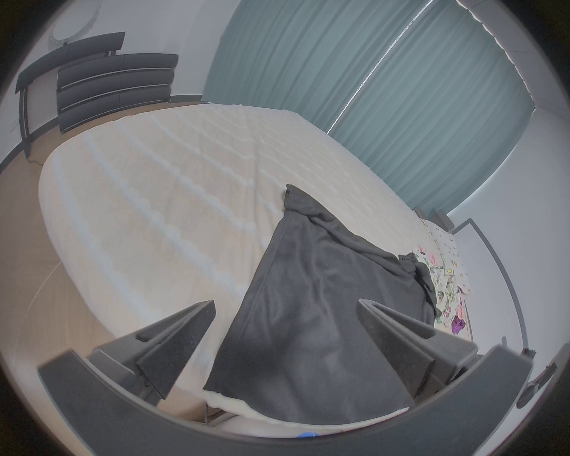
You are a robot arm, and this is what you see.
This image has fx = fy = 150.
does the spot at x=175, y=150 exceed 0.48 ft in distance from the camera

Yes

Which is farther away in this picture, the spot at x=347, y=259 or the spot at x=292, y=86?

spot at x=292, y=86

how far away is the spot at x=374, y=150 from the spot at x=292, y=86
[feet] No need to be exact. Digits only.

3

